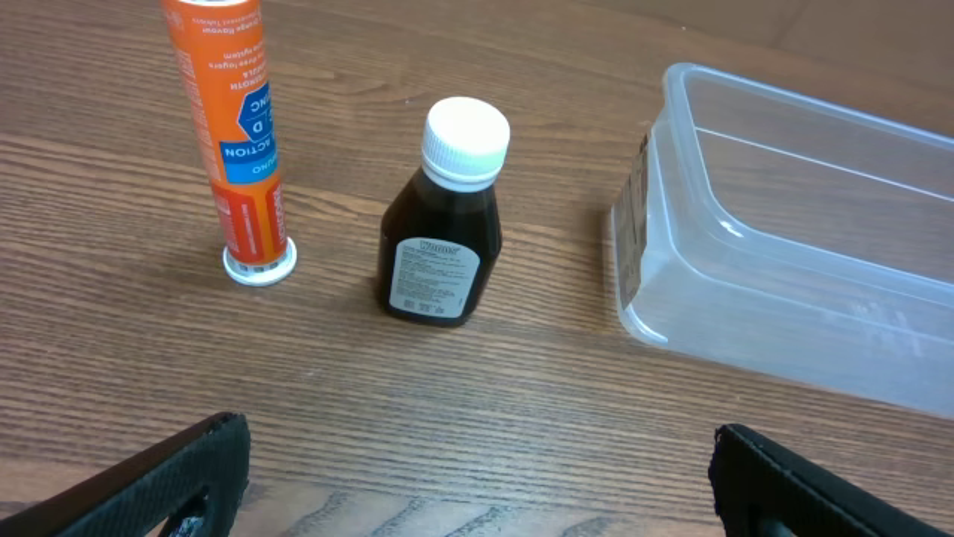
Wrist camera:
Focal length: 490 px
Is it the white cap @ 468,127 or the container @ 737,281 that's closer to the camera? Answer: the white cap
